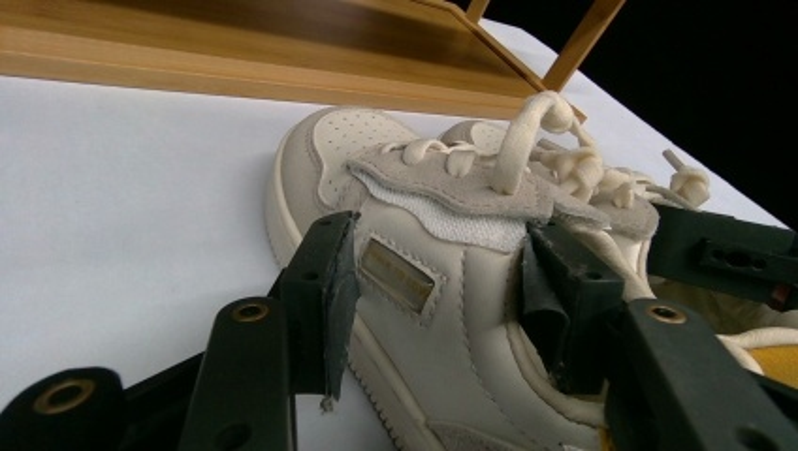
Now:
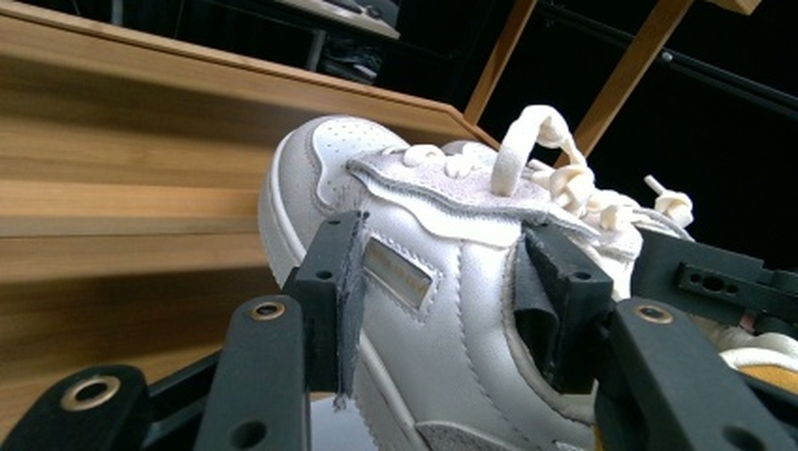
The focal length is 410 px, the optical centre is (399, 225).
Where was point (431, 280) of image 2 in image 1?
moved
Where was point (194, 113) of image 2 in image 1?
out of view
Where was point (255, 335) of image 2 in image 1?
on the gripper
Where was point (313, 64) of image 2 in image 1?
out of view
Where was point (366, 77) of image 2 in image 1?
out of view
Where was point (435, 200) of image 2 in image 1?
moved
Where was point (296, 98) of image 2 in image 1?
out of view
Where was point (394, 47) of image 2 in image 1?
out of view
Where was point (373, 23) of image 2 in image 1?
out of view
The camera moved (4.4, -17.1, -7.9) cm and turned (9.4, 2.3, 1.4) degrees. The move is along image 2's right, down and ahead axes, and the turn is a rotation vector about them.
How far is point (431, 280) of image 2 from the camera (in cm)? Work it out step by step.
Same point in image 1: it moved, so can't triangulate
Depth ~ 9.1 cm
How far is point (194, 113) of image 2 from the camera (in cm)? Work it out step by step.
Same point in image 1: out of view, so can't triangulate
Depth ~ 24.9 cm
